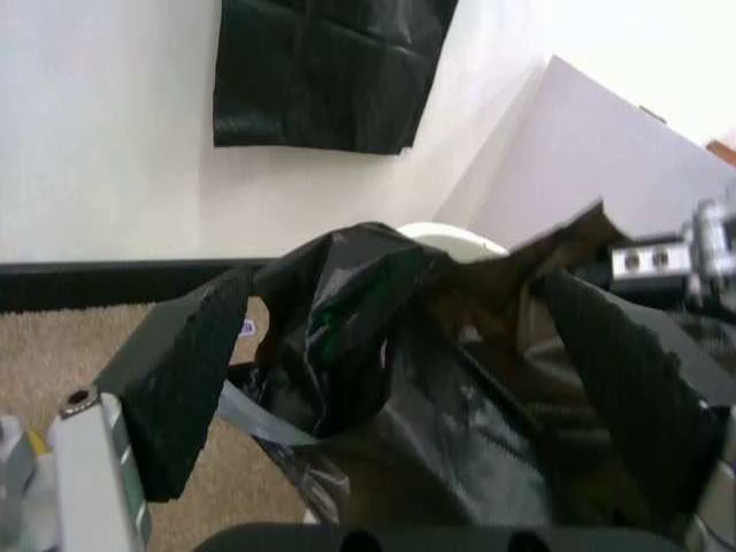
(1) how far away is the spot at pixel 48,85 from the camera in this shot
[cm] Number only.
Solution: 33.9
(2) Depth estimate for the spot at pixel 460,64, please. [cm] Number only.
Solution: 58.0
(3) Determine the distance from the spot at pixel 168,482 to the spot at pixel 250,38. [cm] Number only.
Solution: 35.9
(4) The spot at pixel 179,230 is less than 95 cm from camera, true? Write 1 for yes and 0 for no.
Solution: 1
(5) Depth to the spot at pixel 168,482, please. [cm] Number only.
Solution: 7.7
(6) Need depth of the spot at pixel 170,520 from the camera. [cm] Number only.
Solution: 35.9
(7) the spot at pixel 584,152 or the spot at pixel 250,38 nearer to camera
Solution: spot at pixel 250,38
